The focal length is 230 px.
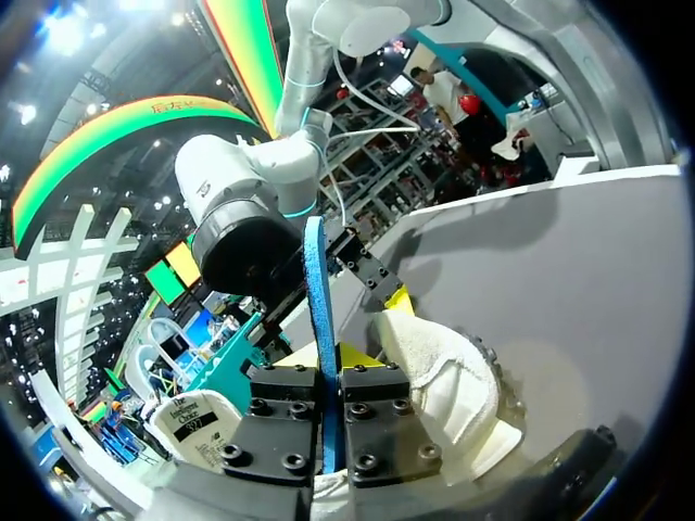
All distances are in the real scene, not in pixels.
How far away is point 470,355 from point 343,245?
4.50 inches

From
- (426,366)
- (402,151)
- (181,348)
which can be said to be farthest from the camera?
(181,348)

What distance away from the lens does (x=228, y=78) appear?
358.4cm

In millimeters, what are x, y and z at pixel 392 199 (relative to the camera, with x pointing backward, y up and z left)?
(-2379, 655, -566)

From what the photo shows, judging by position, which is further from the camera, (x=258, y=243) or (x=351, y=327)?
(x=351, y=327)

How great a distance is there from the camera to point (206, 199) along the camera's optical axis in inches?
7.68

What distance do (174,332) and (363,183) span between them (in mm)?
4916

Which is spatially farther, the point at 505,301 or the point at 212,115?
the point at 212,115

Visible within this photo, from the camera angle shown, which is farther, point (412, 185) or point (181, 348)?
point (181, 348)

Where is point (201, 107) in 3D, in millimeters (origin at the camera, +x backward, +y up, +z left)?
(-3389, 3200, 2917)

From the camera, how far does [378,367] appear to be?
0.281 ft

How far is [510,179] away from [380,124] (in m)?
1.492

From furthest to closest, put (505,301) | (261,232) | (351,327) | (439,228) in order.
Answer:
(439,228)
(351,327)
(505,301)
(261,232)

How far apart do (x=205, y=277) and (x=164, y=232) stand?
685.9 cm

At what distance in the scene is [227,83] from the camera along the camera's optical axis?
3.667 metres

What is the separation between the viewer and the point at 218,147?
0.779 ft

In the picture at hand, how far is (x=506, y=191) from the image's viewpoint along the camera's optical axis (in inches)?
14.05

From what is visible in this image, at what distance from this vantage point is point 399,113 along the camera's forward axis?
2113 millimetres

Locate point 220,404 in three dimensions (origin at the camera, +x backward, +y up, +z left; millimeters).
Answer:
(-111, -92, 76)

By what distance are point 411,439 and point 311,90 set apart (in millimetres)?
586

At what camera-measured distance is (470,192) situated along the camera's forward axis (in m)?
2.312

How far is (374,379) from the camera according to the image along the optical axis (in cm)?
7.7

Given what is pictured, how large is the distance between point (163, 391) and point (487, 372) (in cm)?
405.2
